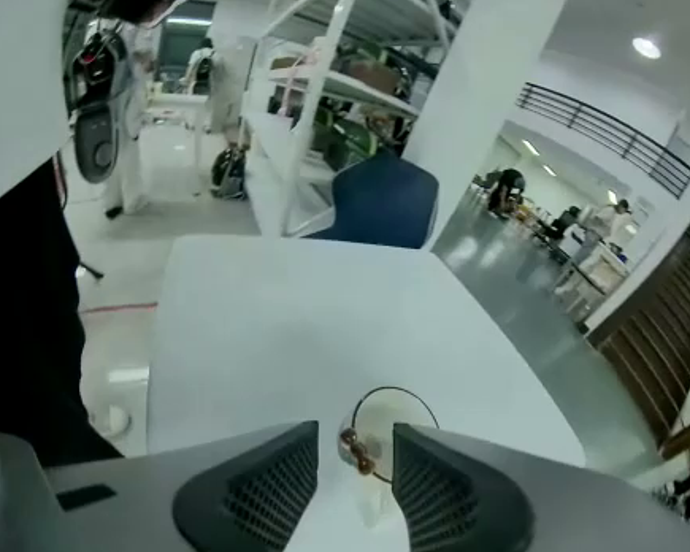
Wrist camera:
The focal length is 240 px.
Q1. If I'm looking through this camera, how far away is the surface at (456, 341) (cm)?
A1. Approximately 38.6 cm.

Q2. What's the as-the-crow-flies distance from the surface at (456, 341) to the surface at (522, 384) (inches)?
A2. 6.2 in

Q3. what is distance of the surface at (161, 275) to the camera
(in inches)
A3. Close to 44.6 in.

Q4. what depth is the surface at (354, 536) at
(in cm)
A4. About 13.6 cm.

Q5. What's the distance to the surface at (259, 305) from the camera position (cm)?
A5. The depth is 33.2 cm.

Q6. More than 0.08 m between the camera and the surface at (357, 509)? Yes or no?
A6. yes

